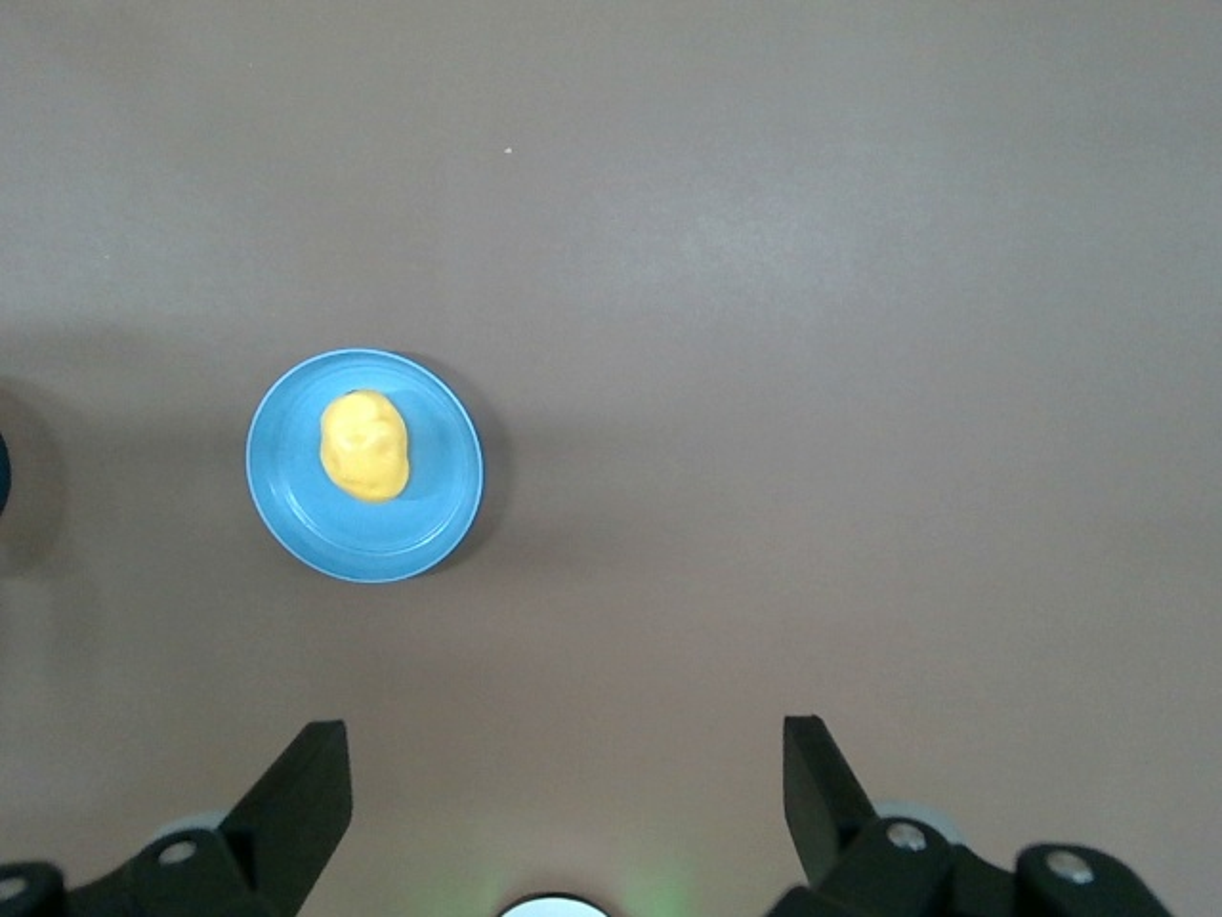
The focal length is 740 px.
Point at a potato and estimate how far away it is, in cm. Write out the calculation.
Pixel: (365, 446)
Endpoints: (364, 390), (364, 501)
Apparent size = 501 - 390 = 111 px
Physical size ~ 8.9 cm
Distance from the camera = focal length * physical size / apparent size = 740 * 8.9 / 111 = 59.3 cm
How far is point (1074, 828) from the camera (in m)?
0.676
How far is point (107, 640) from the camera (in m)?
0.660
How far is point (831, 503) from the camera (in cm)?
62.7
